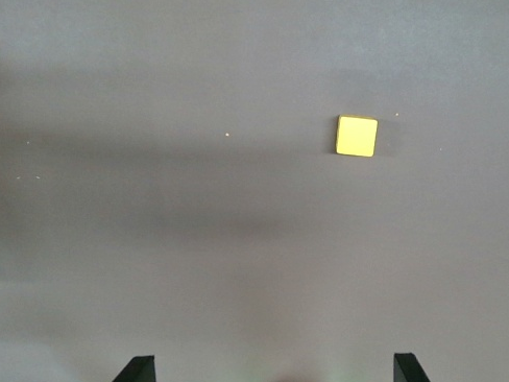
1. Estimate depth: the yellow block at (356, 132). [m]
0.542
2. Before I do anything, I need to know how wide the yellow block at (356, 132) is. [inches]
2.0
